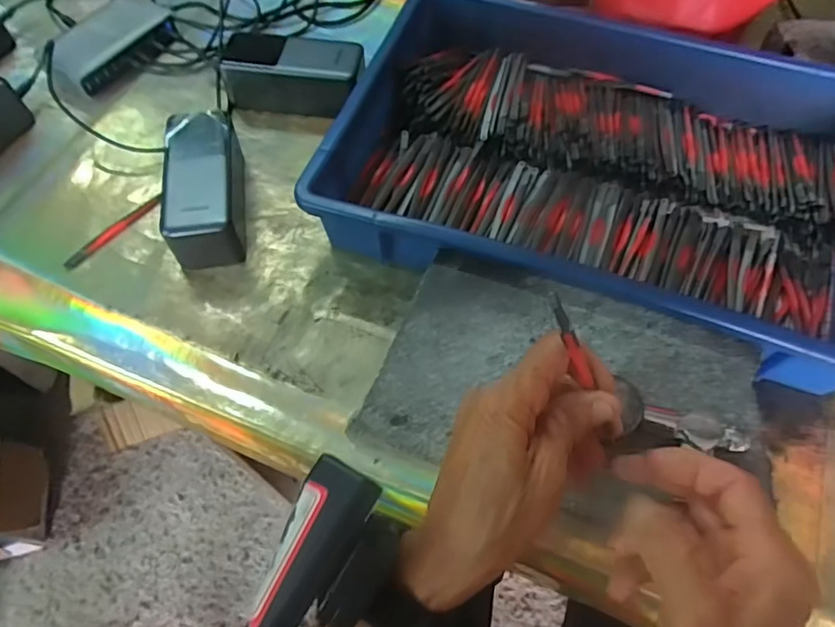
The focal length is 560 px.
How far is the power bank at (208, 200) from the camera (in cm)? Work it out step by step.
Endpoints: (199, 112), (204, 269)
True size: about 13.3 cm
Size in the image = sqrt((204 - 199)^2 + (269 - 112)^2) = 157 px
Depth = focal length * true size / size in the image = 560 * 13.3 / 157 = 47.4 cm
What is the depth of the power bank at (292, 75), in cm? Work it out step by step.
Endpoints: (221, 68), (357, 81)
True size: about 13.1 cm
Size in the image = sqrt((357 - 221)^2 + (81 - 68)^2) = 137 px
Depth = focal length * true size / size in the image = 560 * 13.1 / 137 = 53.5 cm
